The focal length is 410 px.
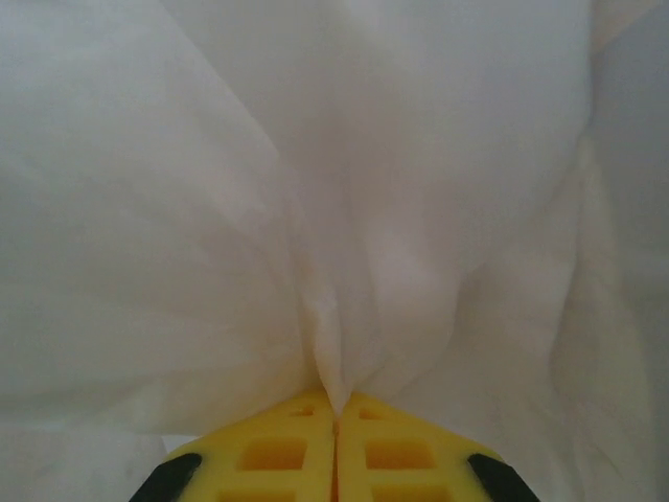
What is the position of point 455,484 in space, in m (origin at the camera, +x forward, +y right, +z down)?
(0.057, 0.017, 0.032)

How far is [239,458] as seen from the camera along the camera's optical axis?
65mm

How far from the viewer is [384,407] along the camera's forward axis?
0.266ft

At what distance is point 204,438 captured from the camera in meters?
0.069

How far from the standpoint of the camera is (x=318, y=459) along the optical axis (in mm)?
63

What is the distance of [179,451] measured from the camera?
66 mm

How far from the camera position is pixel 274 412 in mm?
79

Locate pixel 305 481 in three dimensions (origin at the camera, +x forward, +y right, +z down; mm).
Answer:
(57, -4, 32)

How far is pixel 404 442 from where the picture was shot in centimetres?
7.0

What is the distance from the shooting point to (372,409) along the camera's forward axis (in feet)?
0.265

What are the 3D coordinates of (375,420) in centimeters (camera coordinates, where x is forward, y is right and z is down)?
(7.6, 0.8, 3.1)

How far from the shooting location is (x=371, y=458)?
69 mm
